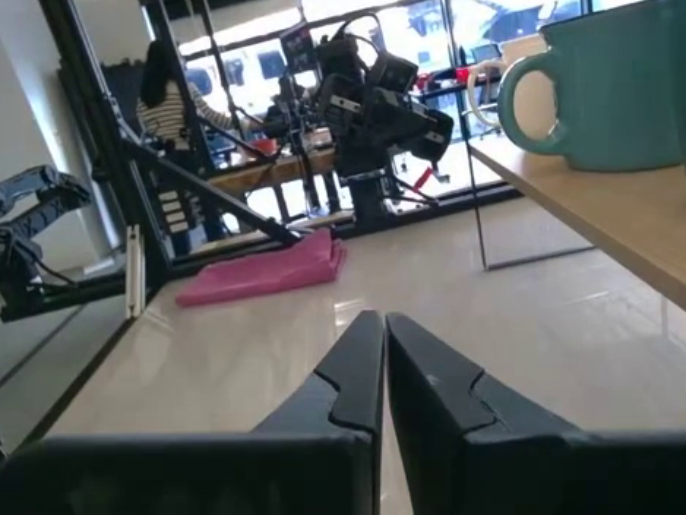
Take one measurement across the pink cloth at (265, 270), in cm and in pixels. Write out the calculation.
Actual size ≈ 24.3 cm
Endpoints: (182, 291), (345, 250)
Size in the image = √((345 − 182)² + (291 − 250)²) = 168 px
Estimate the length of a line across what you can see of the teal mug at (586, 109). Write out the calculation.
Actual size ≈ 9.2 cm
Endpoints: (575, 19), (594, 170)
Size in the image = √((594 − 575)² + (170 − 19)²) = 152 px
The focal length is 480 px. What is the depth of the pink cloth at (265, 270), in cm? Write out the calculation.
Depth = focal length × actual size / size in the image = 480 × 24.3 / 168 = 69.4 cm
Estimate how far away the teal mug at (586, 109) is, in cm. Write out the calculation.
Depth = focal length × actual size / size in the image = 480 × 9.2 / 152 = 29.1 cm
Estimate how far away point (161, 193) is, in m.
0.775
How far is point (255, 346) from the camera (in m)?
0.522
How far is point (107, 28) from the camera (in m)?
4.194
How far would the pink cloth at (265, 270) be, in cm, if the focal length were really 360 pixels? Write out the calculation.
Depth = focal length × actual size / size in the image = 360 × 24.3 / 168 = 52.1 cm
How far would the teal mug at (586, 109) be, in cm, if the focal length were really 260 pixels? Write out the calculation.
Depth = focal length × actual size / size in the image = 260 × 9.2 / 152 = 15.7 cm
